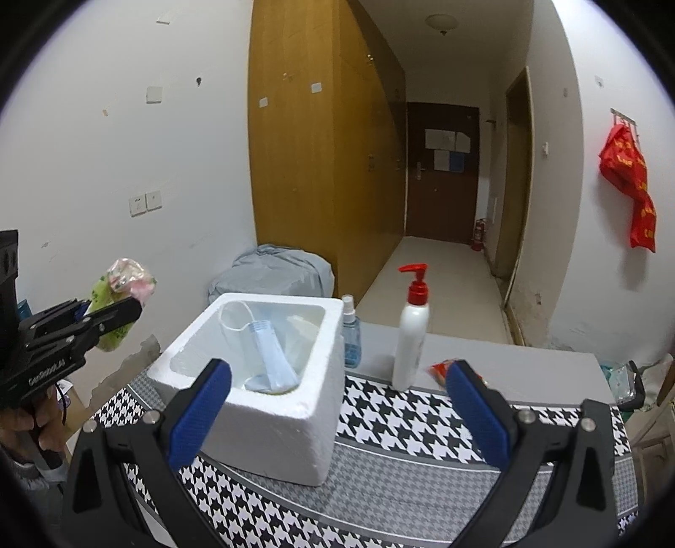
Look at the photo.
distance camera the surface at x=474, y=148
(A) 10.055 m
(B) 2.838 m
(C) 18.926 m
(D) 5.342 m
B
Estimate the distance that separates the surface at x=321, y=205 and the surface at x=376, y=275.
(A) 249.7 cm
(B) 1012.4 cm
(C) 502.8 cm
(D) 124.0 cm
D
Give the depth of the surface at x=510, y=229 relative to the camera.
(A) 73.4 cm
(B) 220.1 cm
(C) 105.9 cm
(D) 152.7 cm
B
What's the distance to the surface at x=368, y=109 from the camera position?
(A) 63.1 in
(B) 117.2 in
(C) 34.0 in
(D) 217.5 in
A
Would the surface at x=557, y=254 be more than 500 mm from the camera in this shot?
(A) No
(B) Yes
B
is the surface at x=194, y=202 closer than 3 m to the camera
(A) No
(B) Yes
B
